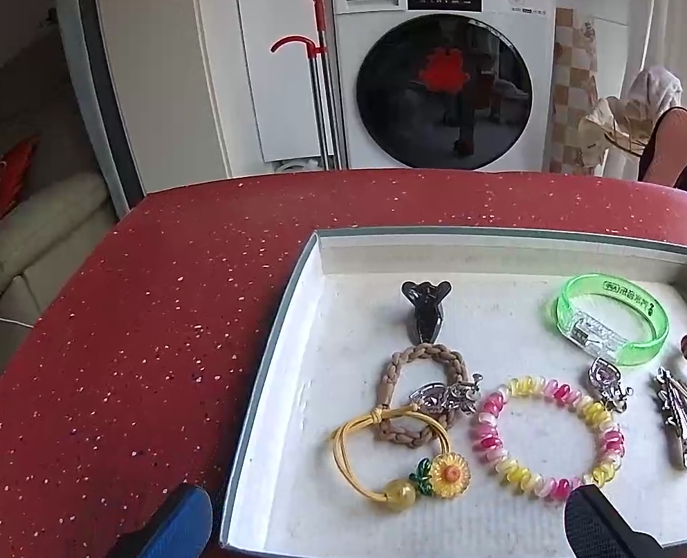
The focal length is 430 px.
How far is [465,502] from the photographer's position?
0.15 meters

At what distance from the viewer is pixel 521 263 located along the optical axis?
0.27 meters

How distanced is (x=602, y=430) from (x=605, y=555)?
12.0 cm

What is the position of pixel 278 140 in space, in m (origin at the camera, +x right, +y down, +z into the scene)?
(-0.207, -0.441, 1.285)

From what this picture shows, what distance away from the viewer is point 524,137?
1.17m

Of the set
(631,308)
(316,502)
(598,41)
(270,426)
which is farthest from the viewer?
(598,41)

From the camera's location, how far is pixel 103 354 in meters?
0.27

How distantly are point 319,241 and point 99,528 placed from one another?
0.22 metres

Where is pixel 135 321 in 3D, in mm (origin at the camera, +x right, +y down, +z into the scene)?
(-158, 26, 297)

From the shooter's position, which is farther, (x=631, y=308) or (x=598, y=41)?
(x=598, y=41)

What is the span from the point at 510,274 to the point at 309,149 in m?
1.12

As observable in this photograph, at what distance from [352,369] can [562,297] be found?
13.1 centimetres

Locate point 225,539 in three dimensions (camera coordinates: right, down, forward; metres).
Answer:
(-0.043, 0.087, 0.123)

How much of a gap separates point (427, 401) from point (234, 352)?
0.12 m

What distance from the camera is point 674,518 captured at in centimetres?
12.4

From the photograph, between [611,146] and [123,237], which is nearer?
[123,237]

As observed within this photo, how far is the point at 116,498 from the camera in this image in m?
0.18

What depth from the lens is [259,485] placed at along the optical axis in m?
0.16

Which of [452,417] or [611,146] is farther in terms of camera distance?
[611,146]

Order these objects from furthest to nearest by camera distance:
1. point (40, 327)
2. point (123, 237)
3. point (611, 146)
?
point (611, 146) > point (123, 237) > point (40, 327)

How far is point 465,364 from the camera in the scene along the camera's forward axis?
0.21 metres

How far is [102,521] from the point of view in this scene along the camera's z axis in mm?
167

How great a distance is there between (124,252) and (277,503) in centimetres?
32.7
